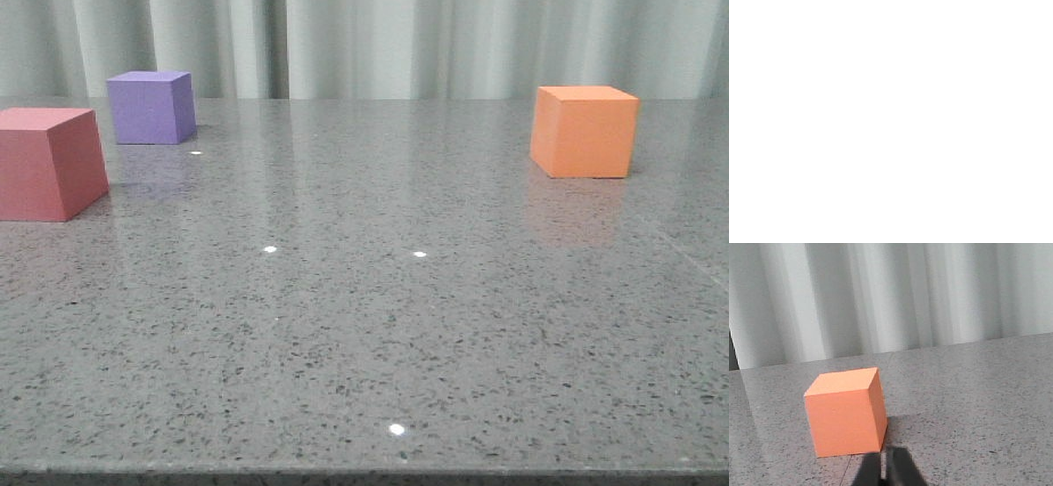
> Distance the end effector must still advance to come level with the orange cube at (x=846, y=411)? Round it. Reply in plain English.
25 centimetres along the approach axis.
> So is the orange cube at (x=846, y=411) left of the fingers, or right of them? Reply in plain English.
Confirmed: left.
